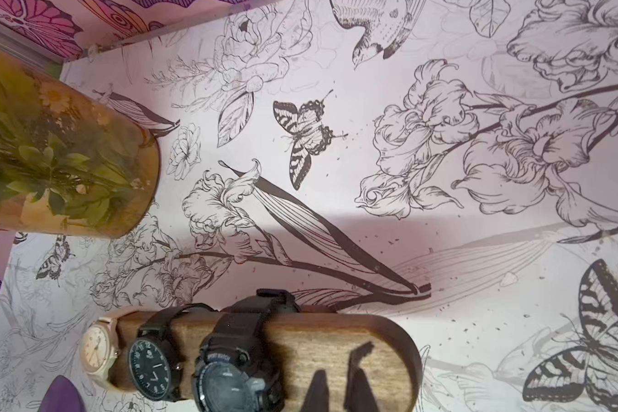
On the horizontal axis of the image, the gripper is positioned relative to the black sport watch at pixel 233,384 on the right.
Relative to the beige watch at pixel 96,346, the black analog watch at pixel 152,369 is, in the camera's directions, 5 cm to the right, 0 cm down and 2 cm back.
